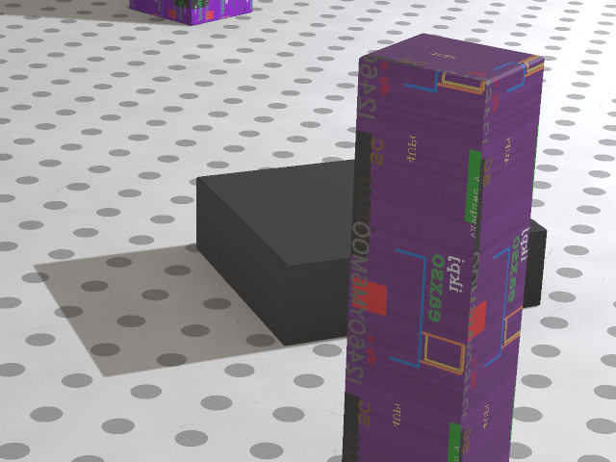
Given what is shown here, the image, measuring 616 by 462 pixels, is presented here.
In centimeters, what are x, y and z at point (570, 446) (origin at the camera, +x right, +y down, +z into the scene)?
(10.6, 8.7, 62.3)

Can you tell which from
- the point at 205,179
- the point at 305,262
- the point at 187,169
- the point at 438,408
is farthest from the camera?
the point at 187,169

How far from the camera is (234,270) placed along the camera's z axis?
2.461 feet

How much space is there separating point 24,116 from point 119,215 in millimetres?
187

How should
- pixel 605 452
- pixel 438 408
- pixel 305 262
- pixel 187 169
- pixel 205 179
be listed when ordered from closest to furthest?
pixel 438 408
pixel 605 452
pixel 305 262
pixel 205 179
pixel 187 169

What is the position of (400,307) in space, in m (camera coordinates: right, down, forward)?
(0.027, 0.023, 0.457)

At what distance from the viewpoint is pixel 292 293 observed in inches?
27.20

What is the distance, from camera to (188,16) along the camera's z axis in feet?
4.029

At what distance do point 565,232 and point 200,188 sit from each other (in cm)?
20.4

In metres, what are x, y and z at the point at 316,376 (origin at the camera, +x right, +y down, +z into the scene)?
(0.004, 0.064, 0.673)

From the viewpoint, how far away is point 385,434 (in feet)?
1.559

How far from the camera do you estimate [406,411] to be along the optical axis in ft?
1.535

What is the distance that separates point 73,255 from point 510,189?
1.272ft

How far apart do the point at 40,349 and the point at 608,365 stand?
0.833 feet

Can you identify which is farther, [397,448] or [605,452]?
[605,452]

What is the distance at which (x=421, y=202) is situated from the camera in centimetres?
44.2

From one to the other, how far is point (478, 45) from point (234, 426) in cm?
23.6

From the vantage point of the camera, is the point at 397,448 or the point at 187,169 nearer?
the point at 397,448

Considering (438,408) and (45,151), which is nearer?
(438,408)

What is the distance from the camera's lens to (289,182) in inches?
30.82

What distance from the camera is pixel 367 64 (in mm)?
439

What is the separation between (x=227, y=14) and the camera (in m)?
1.255

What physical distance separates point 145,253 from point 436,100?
0.388 meters
